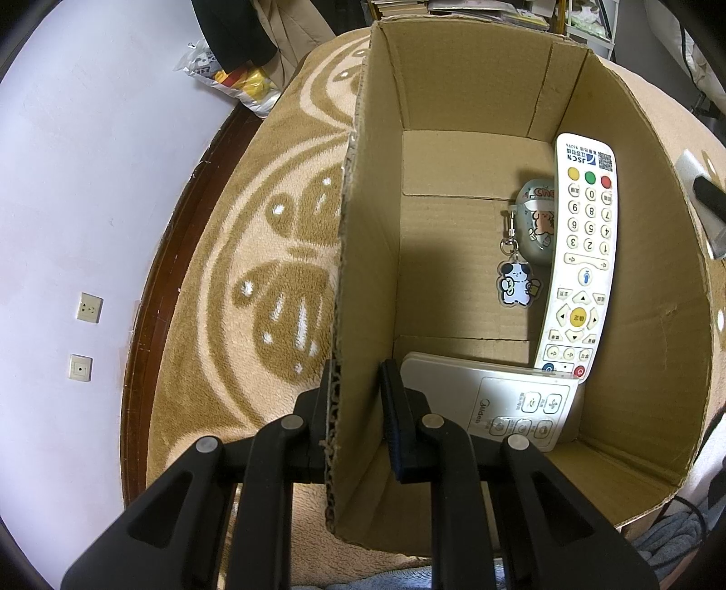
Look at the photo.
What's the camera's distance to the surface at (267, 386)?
Maybe 201 mm.
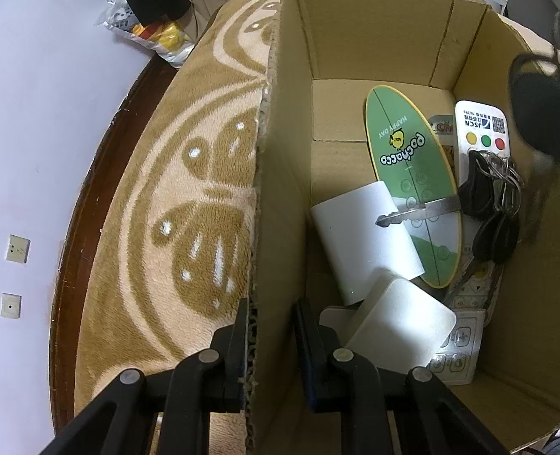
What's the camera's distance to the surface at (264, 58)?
Maybe 251 mm.
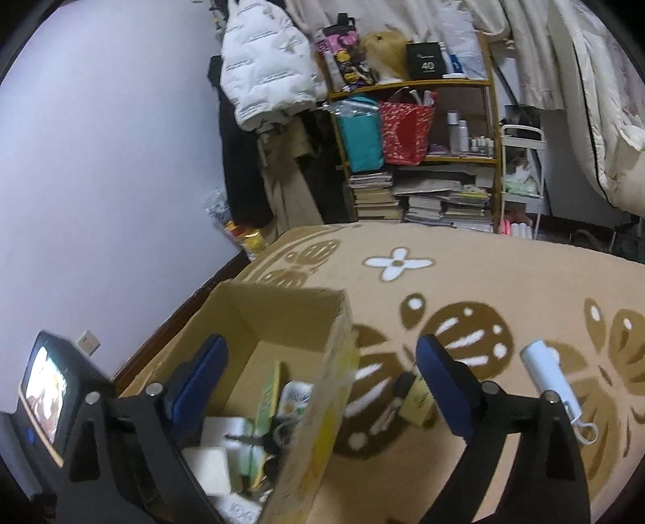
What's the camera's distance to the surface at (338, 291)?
Maybe 207 mm.
